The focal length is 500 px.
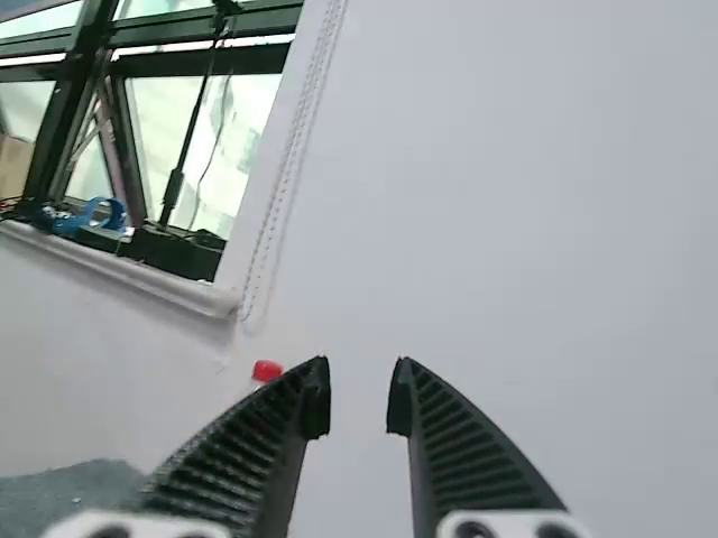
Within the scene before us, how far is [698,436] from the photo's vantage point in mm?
412

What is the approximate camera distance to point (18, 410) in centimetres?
99.9

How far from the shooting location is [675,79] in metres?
0.494

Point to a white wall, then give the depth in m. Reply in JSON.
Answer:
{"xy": [505, 168], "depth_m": 0.568}

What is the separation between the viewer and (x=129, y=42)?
116.4 cm

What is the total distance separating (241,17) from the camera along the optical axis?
0.979 meters

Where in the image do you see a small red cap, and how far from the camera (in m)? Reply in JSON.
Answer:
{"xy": [266, 370], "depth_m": 0.602}

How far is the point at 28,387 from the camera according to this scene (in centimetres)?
99.8

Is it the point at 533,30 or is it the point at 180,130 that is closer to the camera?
the point at 533,30

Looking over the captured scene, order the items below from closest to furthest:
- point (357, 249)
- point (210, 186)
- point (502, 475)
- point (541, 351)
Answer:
point (502, 475)
point (541, 351)
point (357, 249)
point (210, 186)

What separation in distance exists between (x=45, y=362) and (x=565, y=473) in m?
0.960

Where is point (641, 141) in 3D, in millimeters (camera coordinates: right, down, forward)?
(266, -126, 498)

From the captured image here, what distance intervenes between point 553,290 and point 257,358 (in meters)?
0.401

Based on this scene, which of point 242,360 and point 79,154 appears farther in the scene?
point 79,154

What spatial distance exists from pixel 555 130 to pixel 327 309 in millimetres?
341

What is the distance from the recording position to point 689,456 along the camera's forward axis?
0.413 m

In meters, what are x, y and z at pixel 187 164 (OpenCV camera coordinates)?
(-0.373, -0.219, 1.046)

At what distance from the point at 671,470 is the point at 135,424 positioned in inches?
28.86

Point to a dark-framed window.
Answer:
(136,112)

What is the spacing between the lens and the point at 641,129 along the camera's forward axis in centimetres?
50.0
